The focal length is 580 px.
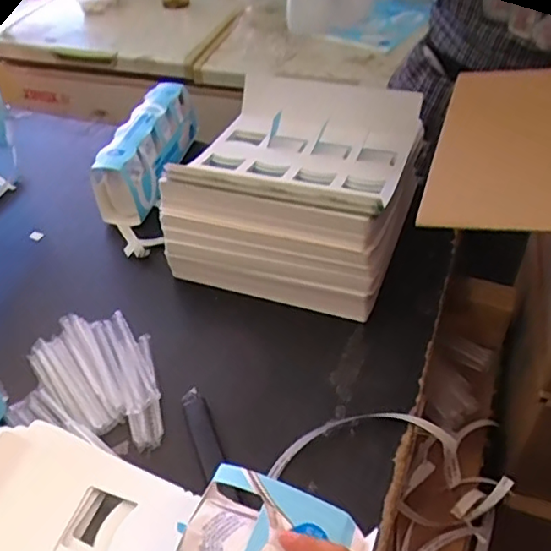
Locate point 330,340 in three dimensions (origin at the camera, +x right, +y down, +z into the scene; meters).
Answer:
(0.065, 0.076, 0.687)

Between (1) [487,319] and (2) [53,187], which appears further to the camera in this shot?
(2) [53,187]

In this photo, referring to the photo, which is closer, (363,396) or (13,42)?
(363,396)

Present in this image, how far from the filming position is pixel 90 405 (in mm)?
615

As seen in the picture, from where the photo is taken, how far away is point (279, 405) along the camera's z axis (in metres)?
0.622

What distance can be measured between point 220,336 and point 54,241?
312 millimetres

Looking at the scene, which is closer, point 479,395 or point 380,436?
point 380,436

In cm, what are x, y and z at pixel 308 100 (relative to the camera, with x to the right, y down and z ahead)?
(4.4, -23.7, 79.2)

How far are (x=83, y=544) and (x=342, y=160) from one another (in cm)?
53.5

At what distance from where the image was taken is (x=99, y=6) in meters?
1.452

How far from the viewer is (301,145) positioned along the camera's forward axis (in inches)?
31.95

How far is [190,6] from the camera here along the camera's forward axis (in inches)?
56.72

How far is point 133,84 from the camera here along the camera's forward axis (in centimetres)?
129.9

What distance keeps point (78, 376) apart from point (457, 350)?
49.3cm

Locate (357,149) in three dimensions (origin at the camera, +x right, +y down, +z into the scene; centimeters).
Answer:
(11.0, -17.1, 78.9)

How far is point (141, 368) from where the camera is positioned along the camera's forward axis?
640 mm

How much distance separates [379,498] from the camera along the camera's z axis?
0.540 meters

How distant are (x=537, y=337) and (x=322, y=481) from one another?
1.147ft

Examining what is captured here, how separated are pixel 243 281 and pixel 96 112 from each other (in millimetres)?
884

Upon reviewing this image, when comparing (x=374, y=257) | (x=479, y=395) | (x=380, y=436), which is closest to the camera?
(x=380, y=436)

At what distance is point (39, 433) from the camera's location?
1.489 feet

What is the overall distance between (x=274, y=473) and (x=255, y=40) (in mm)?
958

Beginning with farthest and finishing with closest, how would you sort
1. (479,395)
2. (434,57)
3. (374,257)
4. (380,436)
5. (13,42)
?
(13,42) → (434,57) → (479,395) → (374,257) → (380,436)
